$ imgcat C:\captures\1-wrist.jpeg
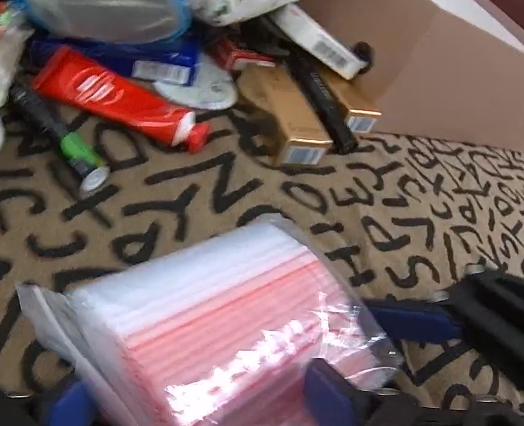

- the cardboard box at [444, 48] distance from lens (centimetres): 30
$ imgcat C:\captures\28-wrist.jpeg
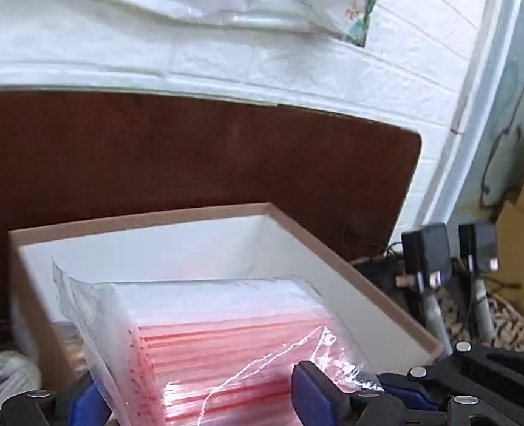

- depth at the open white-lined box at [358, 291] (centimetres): 46
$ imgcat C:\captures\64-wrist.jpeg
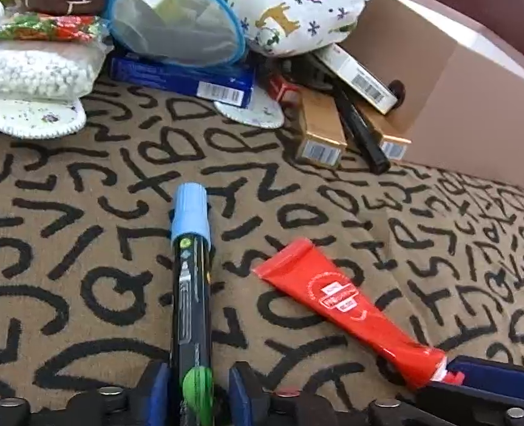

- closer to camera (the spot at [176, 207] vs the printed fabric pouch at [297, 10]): spot at [176, 207]
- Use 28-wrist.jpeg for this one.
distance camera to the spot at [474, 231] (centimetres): 65
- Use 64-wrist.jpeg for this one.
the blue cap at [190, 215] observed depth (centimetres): 21
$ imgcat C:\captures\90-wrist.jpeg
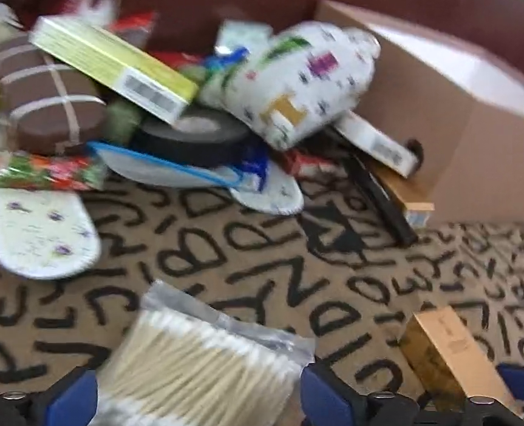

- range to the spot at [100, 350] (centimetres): 20
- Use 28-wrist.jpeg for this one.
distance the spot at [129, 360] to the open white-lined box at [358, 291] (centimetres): 37
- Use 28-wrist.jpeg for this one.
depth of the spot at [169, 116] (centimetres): 42
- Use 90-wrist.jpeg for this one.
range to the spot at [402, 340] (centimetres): 24
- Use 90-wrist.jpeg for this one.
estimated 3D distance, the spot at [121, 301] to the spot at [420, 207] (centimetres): 24
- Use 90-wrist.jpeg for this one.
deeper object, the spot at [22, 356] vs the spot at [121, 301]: spot at [121, 301]
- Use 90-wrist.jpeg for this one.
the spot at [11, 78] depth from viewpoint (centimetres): 26
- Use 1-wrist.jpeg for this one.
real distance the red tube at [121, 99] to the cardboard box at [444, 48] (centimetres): 23
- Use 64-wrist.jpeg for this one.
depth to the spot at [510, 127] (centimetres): 39
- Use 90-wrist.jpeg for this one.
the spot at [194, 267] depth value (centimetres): 26
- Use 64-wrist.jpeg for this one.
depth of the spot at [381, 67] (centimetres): 40
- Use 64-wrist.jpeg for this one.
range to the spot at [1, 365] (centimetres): 14
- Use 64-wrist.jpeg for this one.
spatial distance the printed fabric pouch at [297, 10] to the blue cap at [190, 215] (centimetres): 19
